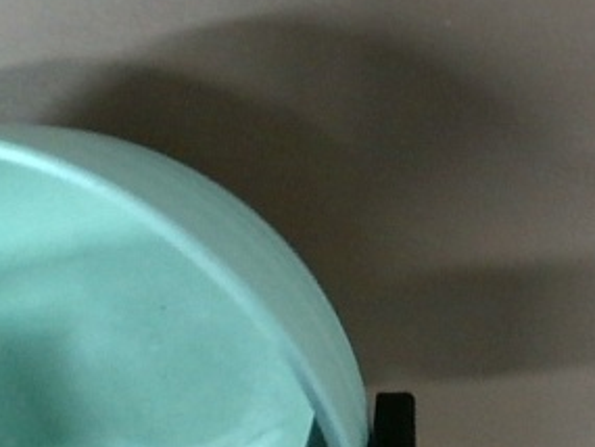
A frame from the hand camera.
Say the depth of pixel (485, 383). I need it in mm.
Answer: The depth is 191 mm.
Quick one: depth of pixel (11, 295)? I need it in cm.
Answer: Roughly 19.8 cm from the viewpoint.
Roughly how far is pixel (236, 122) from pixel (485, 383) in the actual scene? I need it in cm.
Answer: Approximately 8.4 cm.
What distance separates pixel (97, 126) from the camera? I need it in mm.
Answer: The camera is 180 mm from pixel (97, 126).
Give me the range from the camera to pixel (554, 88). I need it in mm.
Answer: The camera is 149 mm from pixel (554, 88).
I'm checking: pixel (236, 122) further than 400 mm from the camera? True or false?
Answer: False
